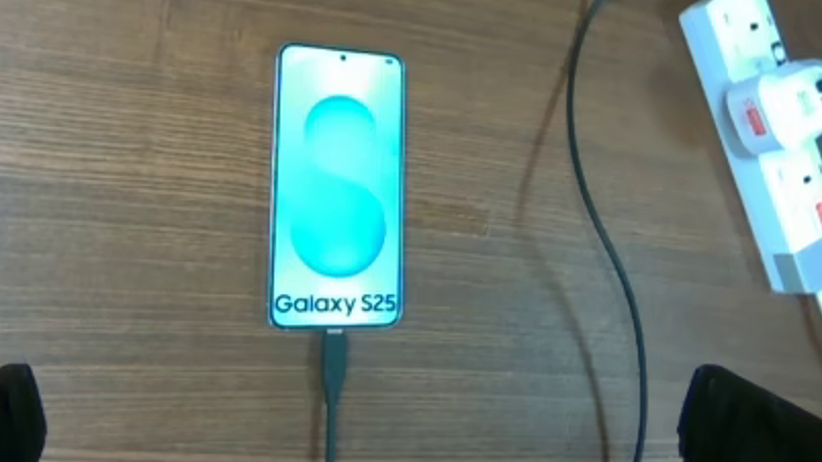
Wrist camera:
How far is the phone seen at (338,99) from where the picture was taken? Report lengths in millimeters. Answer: 350 mm
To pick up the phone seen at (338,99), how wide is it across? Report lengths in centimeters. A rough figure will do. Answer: 7 cm
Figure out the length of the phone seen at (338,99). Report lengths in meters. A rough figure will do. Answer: 0.15 m
